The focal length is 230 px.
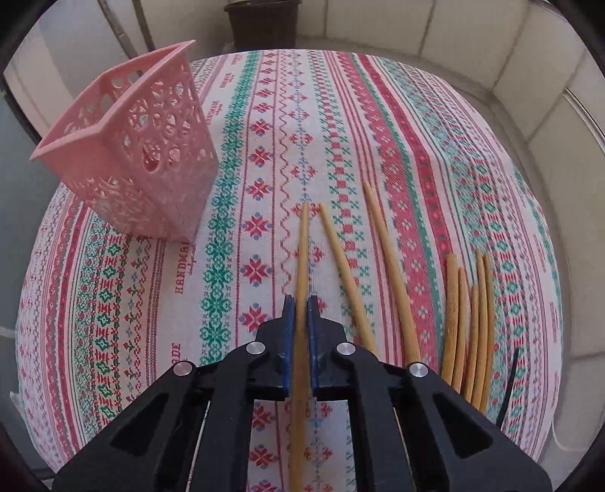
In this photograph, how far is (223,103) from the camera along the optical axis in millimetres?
167

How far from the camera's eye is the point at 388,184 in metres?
0.14

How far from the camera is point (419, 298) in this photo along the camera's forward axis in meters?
0.12

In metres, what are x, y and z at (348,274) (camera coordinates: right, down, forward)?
(0.024, 0.014, 0.119)

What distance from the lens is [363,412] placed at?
0.164ft

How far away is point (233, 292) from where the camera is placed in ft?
0.39

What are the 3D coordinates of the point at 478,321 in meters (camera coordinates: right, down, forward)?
(0.112, 0.047, 0.112)

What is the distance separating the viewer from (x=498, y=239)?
0.13m

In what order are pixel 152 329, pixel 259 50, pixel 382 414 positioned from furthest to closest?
pixel 259 50 → pixel 152 329 → pixel 382 414

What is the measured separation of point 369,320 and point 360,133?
127mm

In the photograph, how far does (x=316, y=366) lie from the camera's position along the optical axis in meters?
0.07

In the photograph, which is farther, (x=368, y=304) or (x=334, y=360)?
(x=368, y=304)

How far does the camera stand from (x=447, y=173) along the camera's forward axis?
0.14 m

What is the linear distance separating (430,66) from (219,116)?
1.07 m

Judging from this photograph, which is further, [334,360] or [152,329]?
[152,329]

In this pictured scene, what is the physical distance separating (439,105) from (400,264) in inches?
7.37

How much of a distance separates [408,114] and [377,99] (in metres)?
0.03

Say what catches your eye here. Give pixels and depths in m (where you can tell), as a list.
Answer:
- dark stick [510, 383]
- desk [265, 95]: 0.170 m
